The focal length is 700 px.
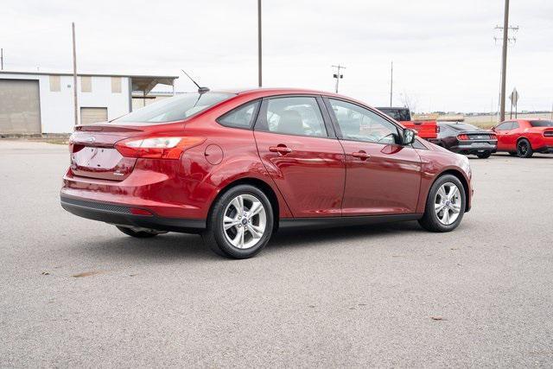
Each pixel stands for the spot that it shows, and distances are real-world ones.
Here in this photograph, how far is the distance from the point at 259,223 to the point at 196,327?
2.26m

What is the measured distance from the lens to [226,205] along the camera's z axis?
20.2ft

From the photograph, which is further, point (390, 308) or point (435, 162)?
point (435, 162)

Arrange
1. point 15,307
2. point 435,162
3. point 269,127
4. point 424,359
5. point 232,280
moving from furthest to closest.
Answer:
1. point 435,162
2. point 269,127
3. point 232,280
4. point 15,307
5. point 424,359

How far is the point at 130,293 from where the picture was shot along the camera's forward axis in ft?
16.7

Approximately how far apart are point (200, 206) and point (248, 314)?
165 centimetres

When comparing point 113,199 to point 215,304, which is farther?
point 113,199

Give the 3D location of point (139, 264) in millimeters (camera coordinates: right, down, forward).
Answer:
(-1199, 704, 6133)

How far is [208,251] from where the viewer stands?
22.1 ft

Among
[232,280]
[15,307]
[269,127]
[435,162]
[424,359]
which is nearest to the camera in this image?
[424,359]

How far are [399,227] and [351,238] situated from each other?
106cm

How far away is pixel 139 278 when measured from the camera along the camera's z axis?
18.3 ft

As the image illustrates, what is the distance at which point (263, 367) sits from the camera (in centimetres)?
359

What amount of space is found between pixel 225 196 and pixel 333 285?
4.41ft

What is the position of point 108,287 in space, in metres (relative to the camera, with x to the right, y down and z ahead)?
(-1.27, 0.77, 5.28)

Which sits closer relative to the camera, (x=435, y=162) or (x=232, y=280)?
(x=232, y=280)

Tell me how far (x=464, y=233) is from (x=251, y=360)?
492cm

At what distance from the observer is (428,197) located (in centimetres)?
797

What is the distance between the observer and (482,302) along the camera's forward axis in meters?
4.91

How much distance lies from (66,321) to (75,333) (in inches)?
10.1

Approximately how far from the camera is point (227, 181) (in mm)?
6109

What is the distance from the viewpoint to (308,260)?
6395mm

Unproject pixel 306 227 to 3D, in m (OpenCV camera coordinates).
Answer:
(0.29, 0.42, 6.82)
